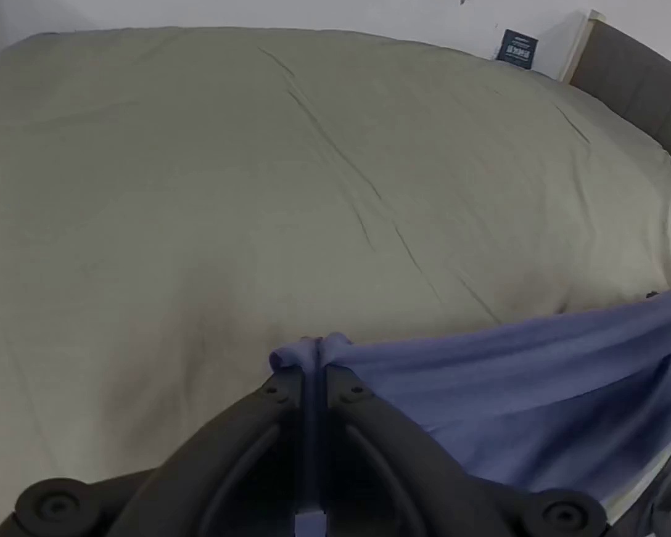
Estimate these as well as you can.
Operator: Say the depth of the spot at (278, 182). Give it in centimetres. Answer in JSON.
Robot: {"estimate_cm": 35.9}
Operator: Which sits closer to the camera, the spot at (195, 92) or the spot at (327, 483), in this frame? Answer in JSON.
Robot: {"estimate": "spot at (327, 483)"}
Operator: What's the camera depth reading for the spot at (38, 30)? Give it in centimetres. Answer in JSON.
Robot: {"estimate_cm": 62.8}
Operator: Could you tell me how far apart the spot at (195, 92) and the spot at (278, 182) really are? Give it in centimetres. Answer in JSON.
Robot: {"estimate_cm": 25.4}
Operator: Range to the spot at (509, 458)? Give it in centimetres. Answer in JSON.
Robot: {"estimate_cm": 20.9}
